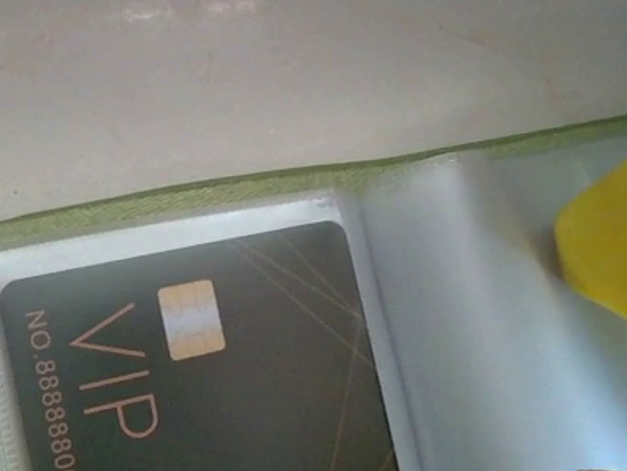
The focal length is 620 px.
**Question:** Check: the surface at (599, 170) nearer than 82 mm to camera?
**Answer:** nope

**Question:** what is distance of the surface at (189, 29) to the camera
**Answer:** 117 mm

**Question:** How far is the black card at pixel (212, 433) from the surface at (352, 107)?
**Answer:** 67 mm

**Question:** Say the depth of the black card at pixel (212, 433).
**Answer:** 95 mm

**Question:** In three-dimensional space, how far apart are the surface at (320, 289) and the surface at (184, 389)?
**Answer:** 28 mm

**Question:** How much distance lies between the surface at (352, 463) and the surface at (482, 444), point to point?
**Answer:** 23 mm

